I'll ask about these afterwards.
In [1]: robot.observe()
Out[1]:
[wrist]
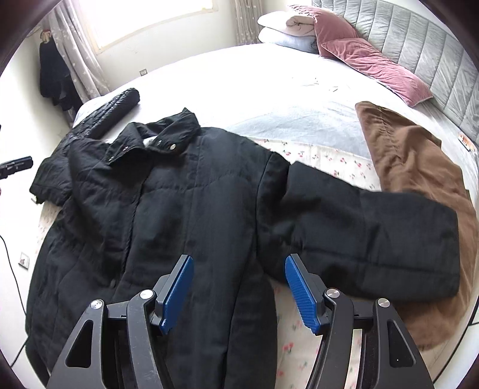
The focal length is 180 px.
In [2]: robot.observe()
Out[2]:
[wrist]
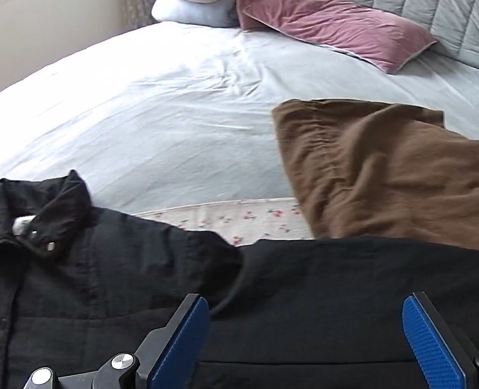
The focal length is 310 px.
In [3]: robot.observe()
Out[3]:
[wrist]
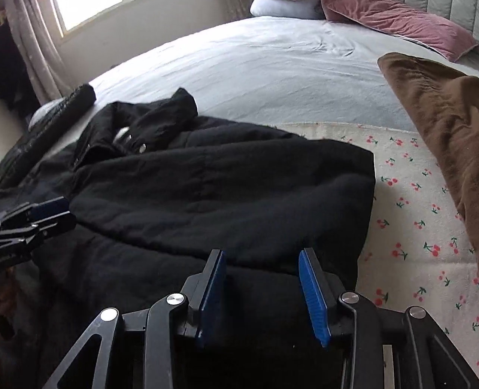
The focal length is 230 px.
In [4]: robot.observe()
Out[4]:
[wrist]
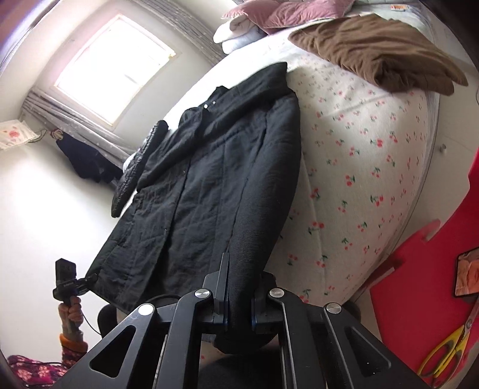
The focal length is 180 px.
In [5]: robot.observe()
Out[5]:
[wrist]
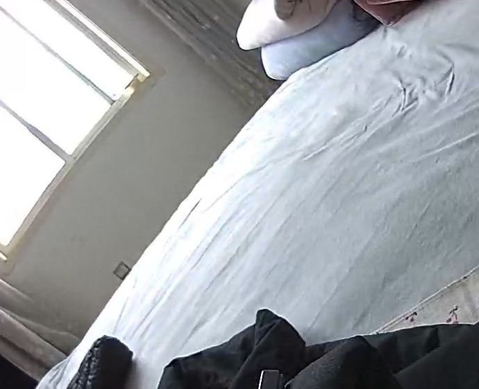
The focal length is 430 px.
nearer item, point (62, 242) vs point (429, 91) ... point (429, 91)
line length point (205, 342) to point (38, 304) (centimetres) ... 175.5
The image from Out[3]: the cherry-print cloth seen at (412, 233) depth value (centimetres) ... 15.8
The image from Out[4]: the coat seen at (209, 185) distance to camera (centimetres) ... 32.8
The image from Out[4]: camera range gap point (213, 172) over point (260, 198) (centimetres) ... 21.0
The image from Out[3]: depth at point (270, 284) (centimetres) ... 13.1
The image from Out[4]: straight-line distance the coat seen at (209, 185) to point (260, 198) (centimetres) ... 21.9
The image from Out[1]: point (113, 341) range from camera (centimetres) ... 5.1
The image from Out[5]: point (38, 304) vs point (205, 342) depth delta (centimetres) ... 139.6
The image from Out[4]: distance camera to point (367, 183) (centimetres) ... 16.9
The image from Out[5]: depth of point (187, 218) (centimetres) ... 123.9
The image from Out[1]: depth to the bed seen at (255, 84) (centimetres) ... 54.7
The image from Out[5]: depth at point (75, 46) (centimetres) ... 229.7
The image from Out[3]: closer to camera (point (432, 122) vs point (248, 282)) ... point (248, 282)
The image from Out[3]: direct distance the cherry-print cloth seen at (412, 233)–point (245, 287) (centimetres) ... 15.1
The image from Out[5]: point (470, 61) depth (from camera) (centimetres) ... 58.5
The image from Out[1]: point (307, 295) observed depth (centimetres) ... 7.4
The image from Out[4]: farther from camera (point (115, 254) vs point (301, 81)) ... point (115, 254)
